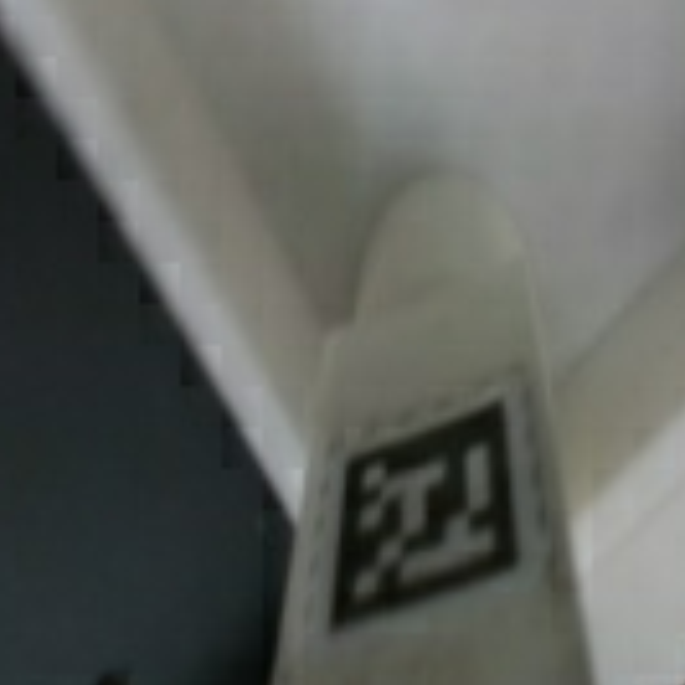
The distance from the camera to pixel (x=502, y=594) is 8 cm.
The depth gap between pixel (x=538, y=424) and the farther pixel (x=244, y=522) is 7 cm.
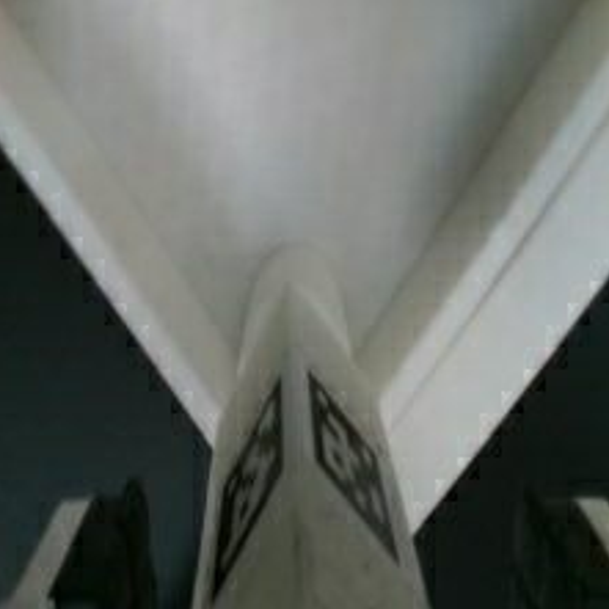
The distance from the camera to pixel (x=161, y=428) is 16 cm.
